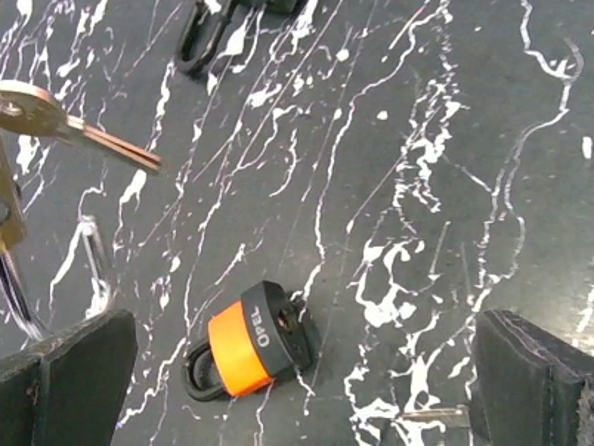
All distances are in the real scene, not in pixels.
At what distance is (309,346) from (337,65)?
156mm

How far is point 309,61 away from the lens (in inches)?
13.37

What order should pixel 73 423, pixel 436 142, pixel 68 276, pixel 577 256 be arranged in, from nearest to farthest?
pixel 73 423, pixel 577 256, pixel 436 142, pixel 68 276

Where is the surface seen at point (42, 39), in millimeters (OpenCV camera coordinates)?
(-203, -146, 484)

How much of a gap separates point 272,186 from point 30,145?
22.7 centimetres

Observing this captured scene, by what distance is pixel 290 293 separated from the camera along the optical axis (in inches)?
11.86

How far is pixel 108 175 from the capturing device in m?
0.40

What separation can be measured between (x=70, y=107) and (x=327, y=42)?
0.21 meters

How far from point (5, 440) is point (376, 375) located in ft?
0.65

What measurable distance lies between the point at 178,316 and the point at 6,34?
330mm

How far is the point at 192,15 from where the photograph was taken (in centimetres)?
39.1

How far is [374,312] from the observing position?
10.81 inches

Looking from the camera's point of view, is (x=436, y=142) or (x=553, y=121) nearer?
(x=553, y=121)

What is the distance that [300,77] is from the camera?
1.115 feet

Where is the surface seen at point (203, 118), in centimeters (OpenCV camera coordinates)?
(-5.8, -6.4, 36.9)

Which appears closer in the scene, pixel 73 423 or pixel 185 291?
pixel 73 423

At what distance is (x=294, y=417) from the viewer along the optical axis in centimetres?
27.9

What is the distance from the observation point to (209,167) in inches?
13.96

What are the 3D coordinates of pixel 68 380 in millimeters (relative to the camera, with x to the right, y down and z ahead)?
(-43, 30, 110)

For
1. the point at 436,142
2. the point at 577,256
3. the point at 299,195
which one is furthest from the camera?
the point at 299,195

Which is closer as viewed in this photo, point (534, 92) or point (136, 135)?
point (534, 92)

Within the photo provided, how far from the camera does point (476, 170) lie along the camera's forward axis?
0.27m

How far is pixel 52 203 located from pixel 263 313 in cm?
21.9
